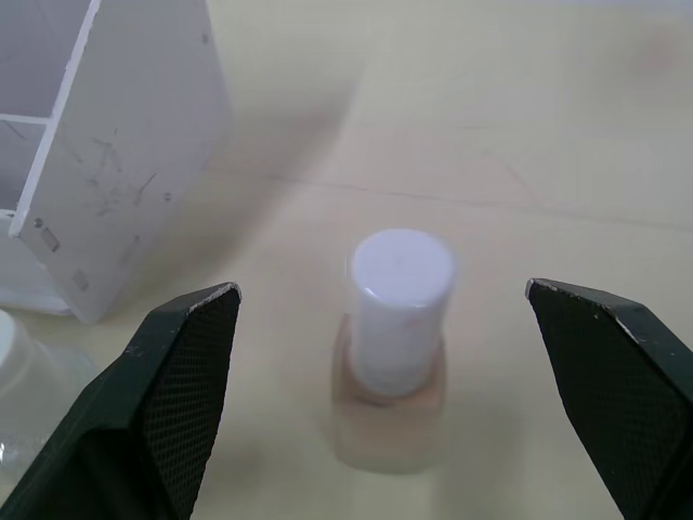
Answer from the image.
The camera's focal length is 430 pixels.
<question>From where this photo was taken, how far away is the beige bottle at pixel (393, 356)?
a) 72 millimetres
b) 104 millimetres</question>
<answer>b)</answer>
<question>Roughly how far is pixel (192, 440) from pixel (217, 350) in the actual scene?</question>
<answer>19 millimetres.</answer>
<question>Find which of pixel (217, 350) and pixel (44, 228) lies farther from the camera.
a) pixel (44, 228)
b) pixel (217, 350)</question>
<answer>a)</answer>
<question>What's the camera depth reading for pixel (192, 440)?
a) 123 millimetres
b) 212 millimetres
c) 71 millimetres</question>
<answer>c)</answer>
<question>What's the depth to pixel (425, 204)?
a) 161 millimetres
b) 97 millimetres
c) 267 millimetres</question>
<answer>c)</answer>
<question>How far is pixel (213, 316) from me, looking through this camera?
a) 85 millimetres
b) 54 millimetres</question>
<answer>a)</answer>
